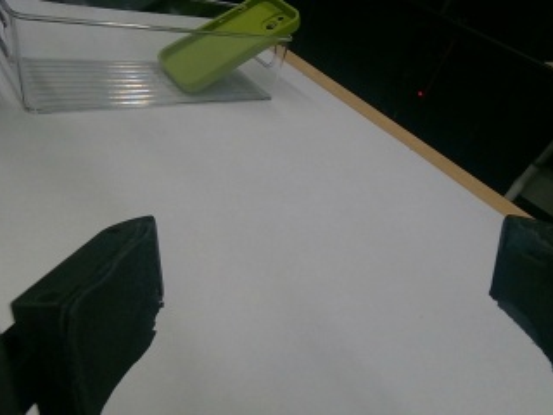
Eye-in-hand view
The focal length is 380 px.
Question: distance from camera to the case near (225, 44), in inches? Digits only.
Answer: 14.9

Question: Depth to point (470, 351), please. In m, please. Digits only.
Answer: 0.239

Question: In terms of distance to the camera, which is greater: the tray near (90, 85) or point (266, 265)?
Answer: tray near (90, 85)

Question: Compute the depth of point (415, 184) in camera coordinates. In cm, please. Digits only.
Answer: 39.3

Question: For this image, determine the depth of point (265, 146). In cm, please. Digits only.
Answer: 36.2

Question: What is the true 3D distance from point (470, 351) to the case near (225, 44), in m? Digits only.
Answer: 0.344

